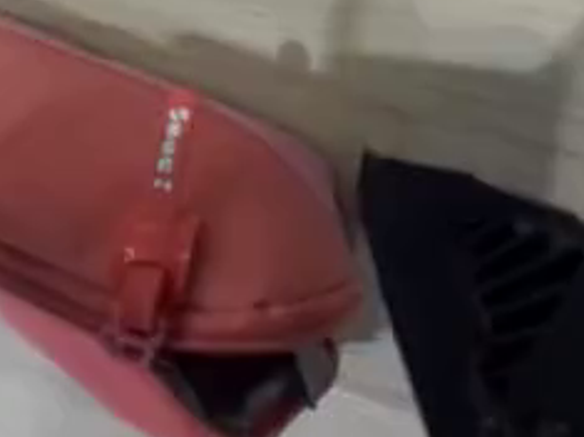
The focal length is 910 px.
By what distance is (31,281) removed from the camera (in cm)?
21.0

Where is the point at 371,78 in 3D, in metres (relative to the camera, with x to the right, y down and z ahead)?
(0.022, -0.040, 0.259)

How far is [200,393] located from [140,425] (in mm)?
22

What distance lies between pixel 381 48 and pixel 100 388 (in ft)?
0.39

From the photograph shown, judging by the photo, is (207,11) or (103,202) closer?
(103,202)

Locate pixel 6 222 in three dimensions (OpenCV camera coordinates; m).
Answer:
(-0.068, 0.001, 0.212)

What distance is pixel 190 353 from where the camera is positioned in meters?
0.23

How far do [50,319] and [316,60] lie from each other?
0.350 feet

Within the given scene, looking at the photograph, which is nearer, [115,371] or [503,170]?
[115,371]

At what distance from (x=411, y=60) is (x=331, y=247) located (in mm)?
59

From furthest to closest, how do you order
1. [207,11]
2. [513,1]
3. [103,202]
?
[207,11] > [513,1] > [103,202]

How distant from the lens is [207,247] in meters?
0.21

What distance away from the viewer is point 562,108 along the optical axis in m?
0.24

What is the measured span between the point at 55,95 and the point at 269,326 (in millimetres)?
87

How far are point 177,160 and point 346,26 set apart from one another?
2.54 inches

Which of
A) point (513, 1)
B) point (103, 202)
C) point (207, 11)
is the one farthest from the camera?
point (207, 11)

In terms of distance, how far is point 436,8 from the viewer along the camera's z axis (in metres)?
0.25

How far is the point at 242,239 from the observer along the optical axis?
0.716 feet

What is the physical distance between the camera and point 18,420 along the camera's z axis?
353 millimetres

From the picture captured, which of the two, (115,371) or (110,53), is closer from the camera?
(115,371)

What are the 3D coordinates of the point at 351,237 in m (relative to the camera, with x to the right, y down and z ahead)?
(0.016, 0.005, 0.271)

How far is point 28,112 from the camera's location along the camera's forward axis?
0.23 m

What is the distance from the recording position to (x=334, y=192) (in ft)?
0.84
